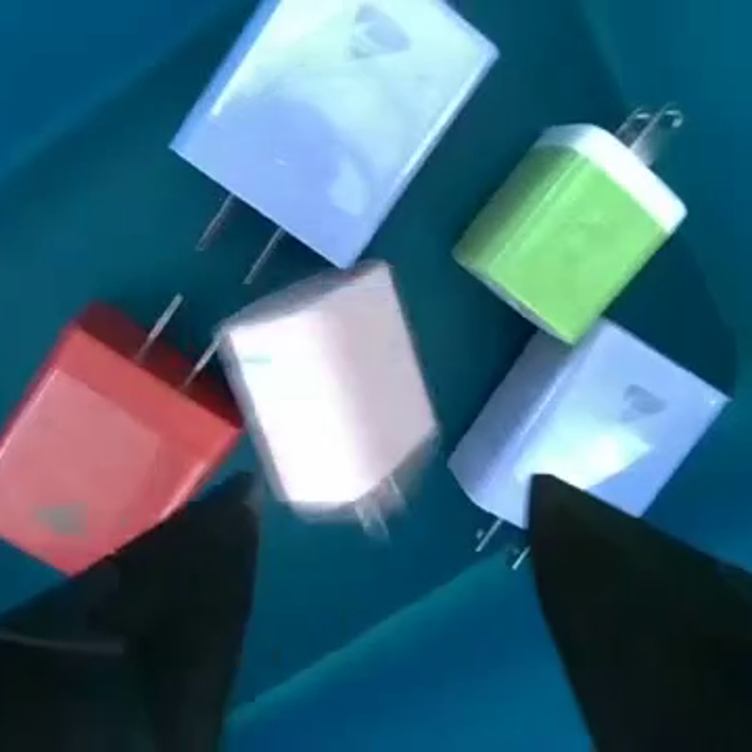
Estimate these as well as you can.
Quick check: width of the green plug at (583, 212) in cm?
3.6

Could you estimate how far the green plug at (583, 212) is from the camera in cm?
15.0

